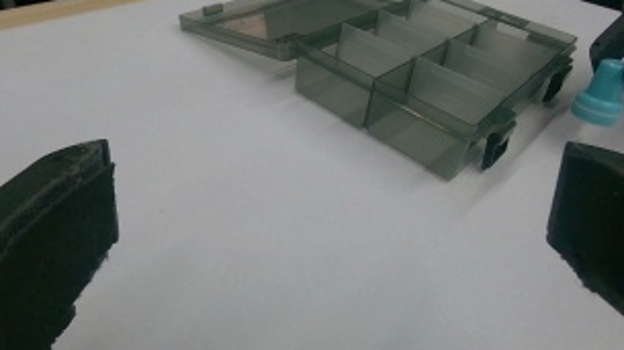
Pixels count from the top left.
Question: Tell me the actual length of the small blue plastic cap. [inches]
Answer: Around 1.5 in long.

Question: Could a parallel gripper set to 2 in close around the small blue plastic cap? (Y/N)
Answer: Y

Question: Depth of the small blue plastic cap from the viewer (inches)?
Answer: Around 10.8 in.

